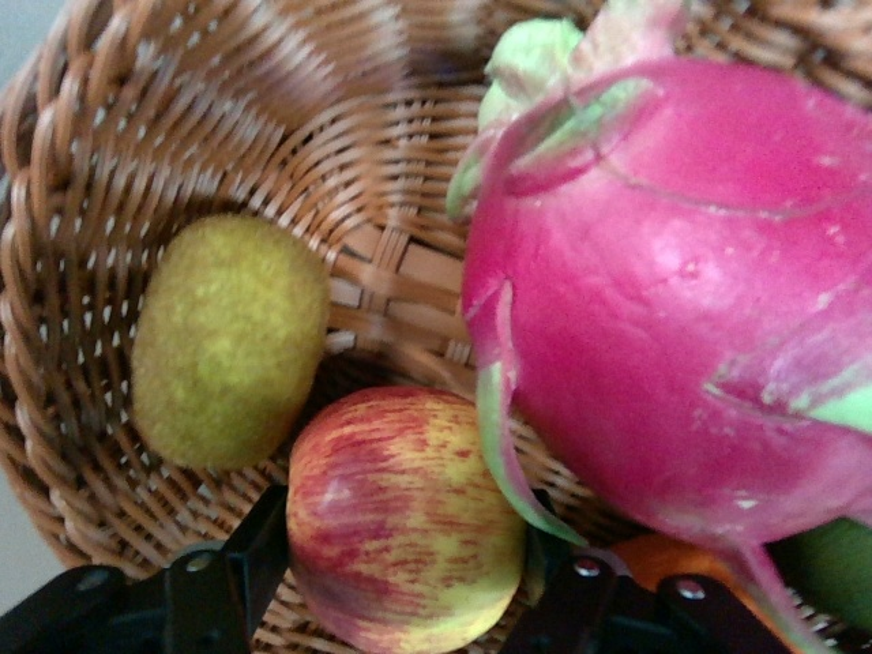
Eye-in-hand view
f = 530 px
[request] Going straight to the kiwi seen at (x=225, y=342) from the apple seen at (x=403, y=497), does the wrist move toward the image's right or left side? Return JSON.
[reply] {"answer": "left"}
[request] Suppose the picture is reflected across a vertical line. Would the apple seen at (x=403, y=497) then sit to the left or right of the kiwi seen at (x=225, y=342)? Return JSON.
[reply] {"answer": "left"}
